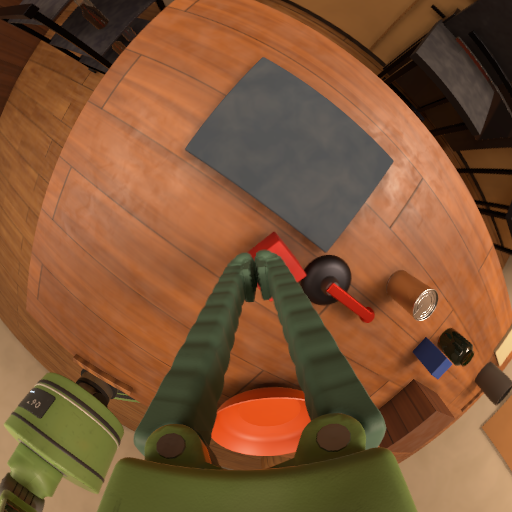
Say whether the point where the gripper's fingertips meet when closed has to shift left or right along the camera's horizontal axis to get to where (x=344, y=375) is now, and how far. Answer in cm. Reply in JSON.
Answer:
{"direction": "right", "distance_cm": 3.2}

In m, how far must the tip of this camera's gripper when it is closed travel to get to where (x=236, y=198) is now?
0.140

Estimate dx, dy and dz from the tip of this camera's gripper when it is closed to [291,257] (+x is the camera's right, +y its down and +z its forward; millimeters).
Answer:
(44, -15, 46)

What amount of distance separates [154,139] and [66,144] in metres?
0.205

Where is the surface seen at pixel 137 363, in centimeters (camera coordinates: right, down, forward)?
(-26.5, 24.0, 41.8)

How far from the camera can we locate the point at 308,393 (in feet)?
0.239

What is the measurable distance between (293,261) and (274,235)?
52 mm

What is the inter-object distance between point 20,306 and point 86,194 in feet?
7.738

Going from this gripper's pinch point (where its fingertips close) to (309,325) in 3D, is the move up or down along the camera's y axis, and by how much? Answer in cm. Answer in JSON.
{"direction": "down", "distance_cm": 1.8}

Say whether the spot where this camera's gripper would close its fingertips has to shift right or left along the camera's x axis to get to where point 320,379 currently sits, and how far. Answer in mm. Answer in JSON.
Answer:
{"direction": "right", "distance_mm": 23}

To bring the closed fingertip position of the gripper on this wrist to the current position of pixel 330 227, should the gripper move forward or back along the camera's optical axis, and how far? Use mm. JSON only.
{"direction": "forward", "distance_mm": 86}

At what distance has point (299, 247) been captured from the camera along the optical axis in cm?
34.8

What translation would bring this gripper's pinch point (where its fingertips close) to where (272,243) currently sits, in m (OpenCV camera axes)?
(0.021, -0.032, 0.050)

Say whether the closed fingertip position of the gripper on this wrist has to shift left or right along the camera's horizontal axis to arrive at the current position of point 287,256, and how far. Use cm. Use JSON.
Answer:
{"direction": "right", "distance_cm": 3.9}

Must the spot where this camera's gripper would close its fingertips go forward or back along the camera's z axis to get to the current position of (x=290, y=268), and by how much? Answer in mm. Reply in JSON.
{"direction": "forward", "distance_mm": 50}

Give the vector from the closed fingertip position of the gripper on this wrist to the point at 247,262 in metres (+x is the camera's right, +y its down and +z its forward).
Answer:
(-0.008, -0.010, -0.020)

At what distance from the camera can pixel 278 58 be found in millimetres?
261

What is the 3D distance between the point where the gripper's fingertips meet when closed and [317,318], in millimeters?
129

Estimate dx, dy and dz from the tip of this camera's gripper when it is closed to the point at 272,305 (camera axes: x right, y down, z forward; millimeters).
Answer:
(28, 67, 142)

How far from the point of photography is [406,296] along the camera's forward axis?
305 mm
